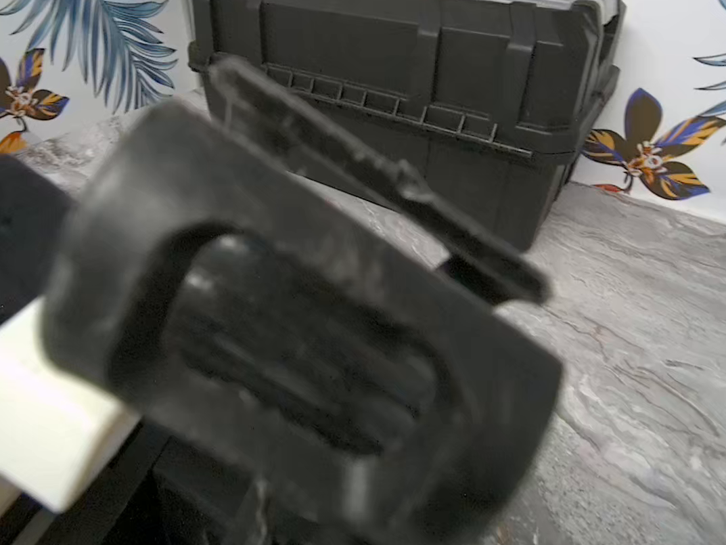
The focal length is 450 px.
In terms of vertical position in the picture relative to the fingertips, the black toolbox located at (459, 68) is further up.
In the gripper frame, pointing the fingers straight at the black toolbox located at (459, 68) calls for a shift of 0.09 metres right and 0.04 metres up.
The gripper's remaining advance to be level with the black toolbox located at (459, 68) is 0.30 metres.
